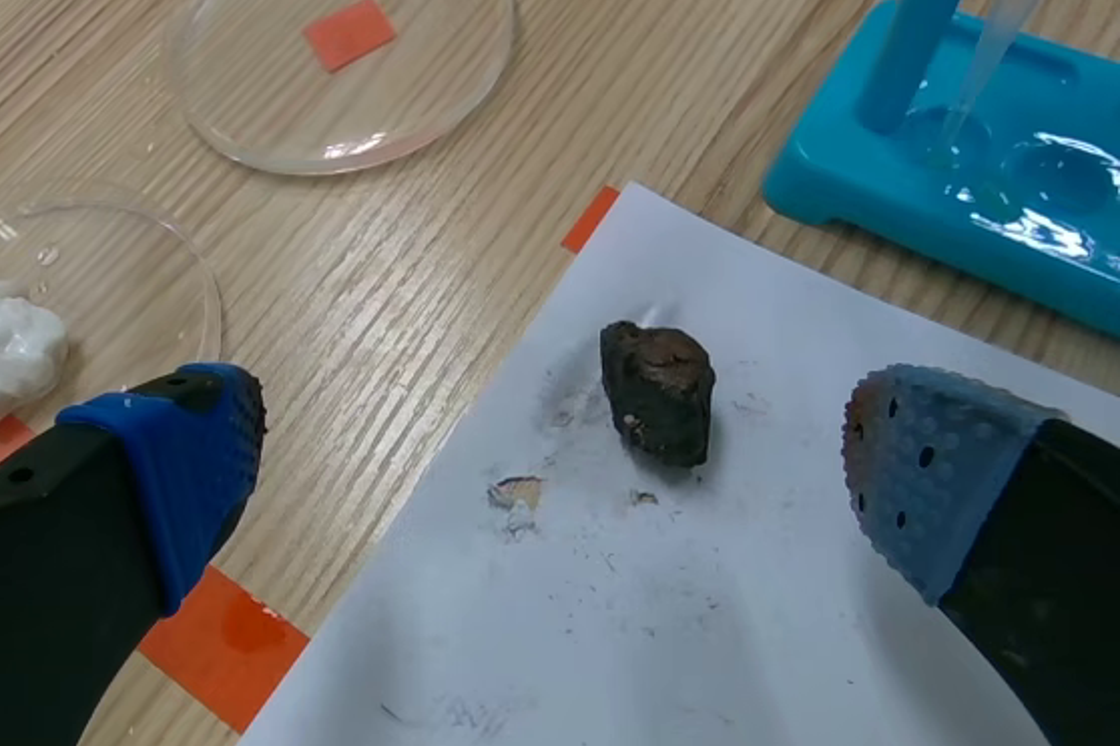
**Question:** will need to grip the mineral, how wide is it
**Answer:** 1.9 cm

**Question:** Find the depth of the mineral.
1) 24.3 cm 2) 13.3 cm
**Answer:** 2

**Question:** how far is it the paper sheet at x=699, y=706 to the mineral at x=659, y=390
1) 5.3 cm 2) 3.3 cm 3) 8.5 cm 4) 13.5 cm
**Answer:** 1

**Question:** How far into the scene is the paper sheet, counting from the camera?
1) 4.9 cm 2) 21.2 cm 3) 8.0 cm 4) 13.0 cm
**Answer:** 4

